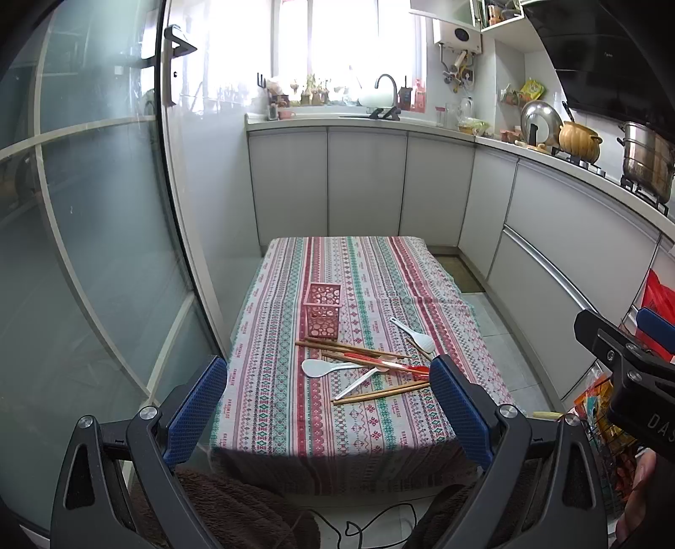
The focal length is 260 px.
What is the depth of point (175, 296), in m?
0.44
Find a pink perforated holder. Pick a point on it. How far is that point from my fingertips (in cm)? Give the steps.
Where the fingertips would meet: pixel (329, 353), depth ≈ 13.1 cm
Pink perforated holder: pixel (317, 319), depth ≈ 54.5 cm
Ahead = object depth - fingertip depth = 54.5 - 13.1 = 41.4 cm
Right of the fingertips ≈ -2.6 cm
Down from the fingertips ≈ 3.7 cm
Distance = √(ahead² + right² + down²) = √(41.4² + (-2.6)² + 3.7²) = 41.6 cm
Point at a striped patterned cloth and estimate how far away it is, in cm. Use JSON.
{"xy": [279, 431], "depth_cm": 39.3}
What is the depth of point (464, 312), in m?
0.64
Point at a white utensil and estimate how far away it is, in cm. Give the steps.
Pixel: (312, 366)
Edges: (302, 368), (352, 368)
Apparent size = 352 - 302 = 50 px
Real size ≈ 10.3 cm
Depth = focal length · real size / apparent size = 260 · 10.3 / 50 = 53.6 cm
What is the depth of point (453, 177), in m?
1.23
